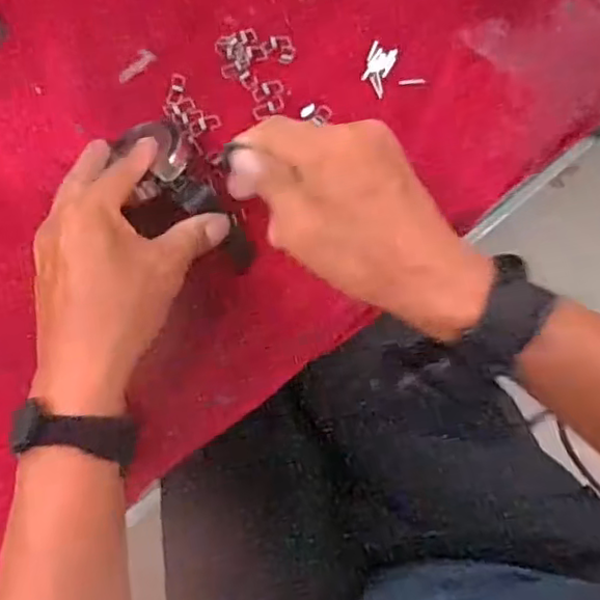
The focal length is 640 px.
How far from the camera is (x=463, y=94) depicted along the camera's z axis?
19.09 inches

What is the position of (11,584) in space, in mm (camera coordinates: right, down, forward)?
(-132, 126, 309)

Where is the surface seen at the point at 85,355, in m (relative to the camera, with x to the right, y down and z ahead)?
(-0.111, 0.026, 0.333)

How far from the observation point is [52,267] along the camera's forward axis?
347 mm

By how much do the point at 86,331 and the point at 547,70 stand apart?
0.39m

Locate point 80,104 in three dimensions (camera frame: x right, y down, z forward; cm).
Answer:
(-17.0, -15.2, 46.9)

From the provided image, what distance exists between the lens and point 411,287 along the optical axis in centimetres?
32.4

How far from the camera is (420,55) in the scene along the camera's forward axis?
486 millimetres

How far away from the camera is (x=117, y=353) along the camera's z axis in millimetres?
337

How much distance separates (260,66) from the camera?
0.48 meters

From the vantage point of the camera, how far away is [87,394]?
0.33 meters

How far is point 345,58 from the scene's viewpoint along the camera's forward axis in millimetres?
483

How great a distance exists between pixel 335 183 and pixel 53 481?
195mm

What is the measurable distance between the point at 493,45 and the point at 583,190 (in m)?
0.68

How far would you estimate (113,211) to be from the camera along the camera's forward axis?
1.203 ft
